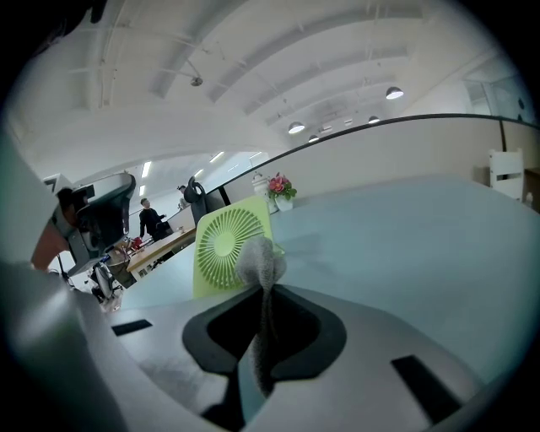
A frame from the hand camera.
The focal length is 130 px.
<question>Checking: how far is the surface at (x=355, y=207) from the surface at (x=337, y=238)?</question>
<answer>Approx. 14.9 centimeters.</answer>
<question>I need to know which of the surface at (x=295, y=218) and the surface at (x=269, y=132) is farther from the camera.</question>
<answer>The surface at (x=269, y=132).</answer>
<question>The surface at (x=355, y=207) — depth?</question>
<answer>Approx. 30.5 centimeters.</answer>
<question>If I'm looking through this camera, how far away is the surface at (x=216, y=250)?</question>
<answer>Approx. 16.9 centimeters.</answer>
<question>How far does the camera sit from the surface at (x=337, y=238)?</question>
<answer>Approx. 22.3 centimeters.</answer>
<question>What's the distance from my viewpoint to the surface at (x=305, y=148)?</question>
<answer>Approx. 52.0 centimeters.</answer>
